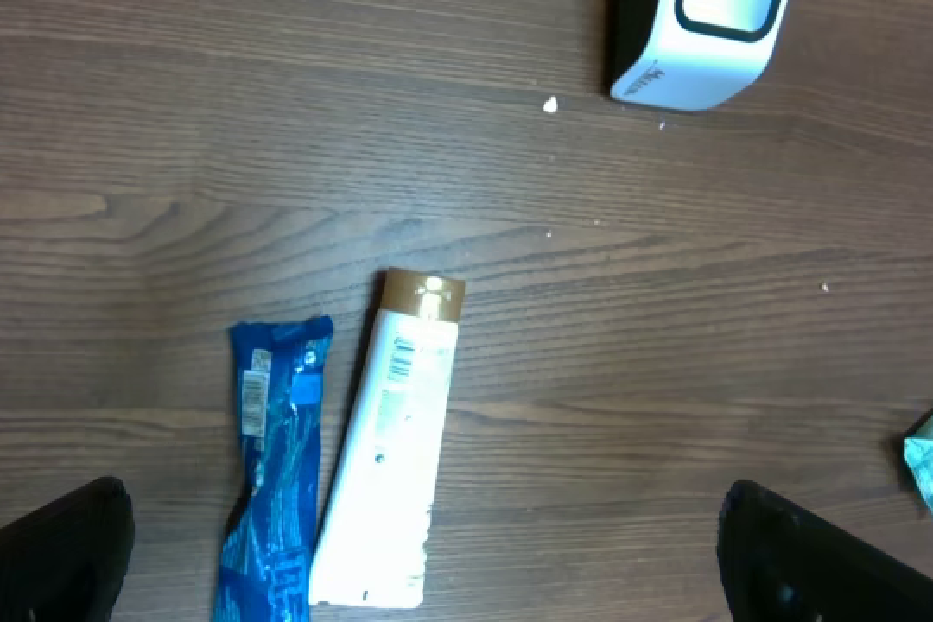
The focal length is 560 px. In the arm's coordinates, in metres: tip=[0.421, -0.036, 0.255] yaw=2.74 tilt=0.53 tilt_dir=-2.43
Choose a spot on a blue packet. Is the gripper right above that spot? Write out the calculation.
Blue packet: at (280, 351)
Going straight down, the gripper lands at: (315, 376)
Error right in the image ~ -0.020 m
Error up in the image ~ 0.014 m
Image right, in the arm's axes = (cos(yaw), sin(yaw)) = (cos(2.74), sin(2.74)) = (-0.920, 0.391)
Image up, in the arm's axes = (-sin(yaw), cos(yaw)) = (-0.391, -0.920)
Move = error right * image right + error up * image up = -0.020 * (-0.920, 0.391) + 0.014 * (-0.391, -0.920) = (0.013, -0.021) m
New position = tip + move = (0.421, -0.036) + (0.013, -0.021) = (0.434, -0.057) m
Length of the move = sqrt(0.013**2 + (-0.021)**2) = 0.025 m
Lined up (within 0.02 m)? 0.025 >= 0.02, so no
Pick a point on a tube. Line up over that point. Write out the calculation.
Tube: at (368, 562)
Going straight down, the gripper lands at: (315, 376)
Error right in the image ~ 0.034 m
Error up in the image ~ -0.116 m
Image right, in the arm's axes = (cos(yaw), sin(yaw)) = (cos(2.74), sin(2.74)) = (-0.920, 0.391)
Image up, in the arm's axes = (-sin(yaw), cos(yaw)) = (-0.391, -0.920)
Move = error right * image right + error up * image up = 0.034 * (-0.920, 0.391) + (-0.116) * (-0.391, -0.920) = (0.014, 0.120) m
New position = tip + move = (0.421, -0.036) + (0.014, 0.120) = (0.435, 0.084) m
Length of the move = sqrt(0.014**2 + 0.120**2) = 0.121 m
Lined up to begin with (within 0.02 m)? 0.121 >= 0.02, so no
